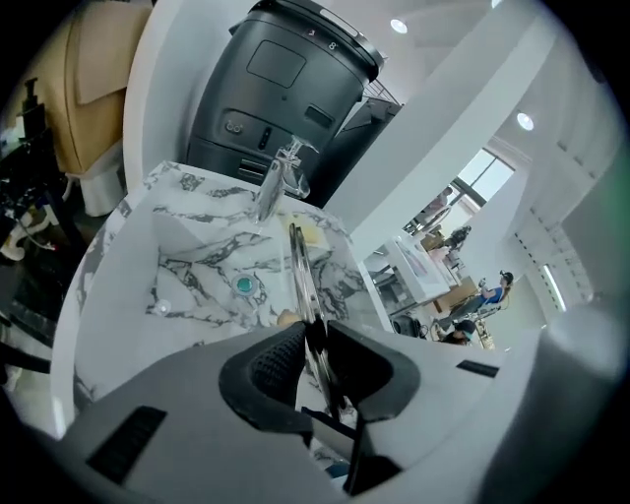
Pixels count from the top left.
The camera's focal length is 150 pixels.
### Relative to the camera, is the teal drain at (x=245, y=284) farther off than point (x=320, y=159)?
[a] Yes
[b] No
[b] No

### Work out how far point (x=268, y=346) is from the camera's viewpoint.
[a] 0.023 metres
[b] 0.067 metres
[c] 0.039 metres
[b] 0.067 metres

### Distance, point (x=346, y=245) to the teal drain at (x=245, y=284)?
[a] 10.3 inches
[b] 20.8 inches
[a] 10.3 inches

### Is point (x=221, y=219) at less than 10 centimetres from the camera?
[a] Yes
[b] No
[b] No

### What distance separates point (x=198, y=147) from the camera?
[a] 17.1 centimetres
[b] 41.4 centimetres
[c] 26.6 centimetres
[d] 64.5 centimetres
[b] 41.4 centimetres

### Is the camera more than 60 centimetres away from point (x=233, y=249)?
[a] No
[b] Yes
[a] No

